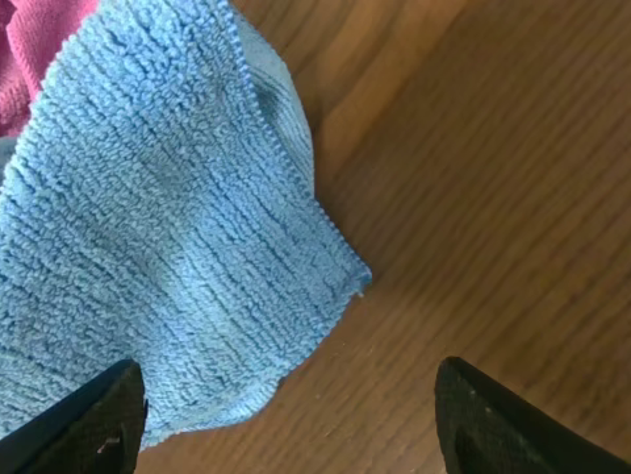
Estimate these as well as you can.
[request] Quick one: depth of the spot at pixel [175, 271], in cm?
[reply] 13.5 cm
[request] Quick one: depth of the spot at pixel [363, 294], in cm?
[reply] 14.1 cm
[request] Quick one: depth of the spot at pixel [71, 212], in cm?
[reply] 10.7 cm
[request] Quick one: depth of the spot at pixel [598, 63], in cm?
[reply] 11.4 cm
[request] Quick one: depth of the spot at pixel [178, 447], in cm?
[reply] 17.9 cm
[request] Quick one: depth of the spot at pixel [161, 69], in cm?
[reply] 10.7 cm
